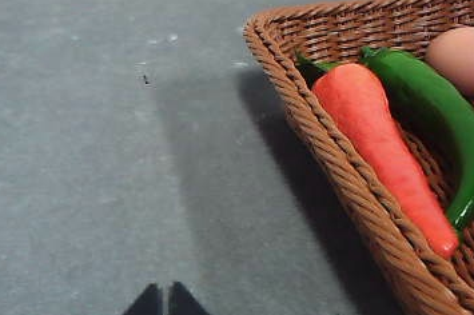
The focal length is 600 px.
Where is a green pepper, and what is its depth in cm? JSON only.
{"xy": [427, 103], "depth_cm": 34.7}
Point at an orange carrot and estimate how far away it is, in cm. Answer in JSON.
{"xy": [350, 92], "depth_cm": 33.8}
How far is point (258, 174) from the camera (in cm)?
36.5
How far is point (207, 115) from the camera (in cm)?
42.8
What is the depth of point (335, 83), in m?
0.35
